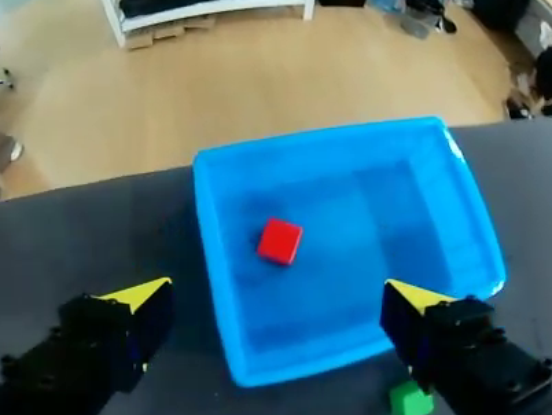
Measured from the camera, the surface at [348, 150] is 23.9 centimeters away.
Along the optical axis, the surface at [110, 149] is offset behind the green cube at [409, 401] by 89.5 centimeters.
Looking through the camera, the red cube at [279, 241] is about 22.4 centimeters away.
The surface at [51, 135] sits 108.6 centimeters from the camera.
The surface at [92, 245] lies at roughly 24.8 centimeters from the camera.
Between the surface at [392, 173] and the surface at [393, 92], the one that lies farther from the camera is the surface at [393, 92].
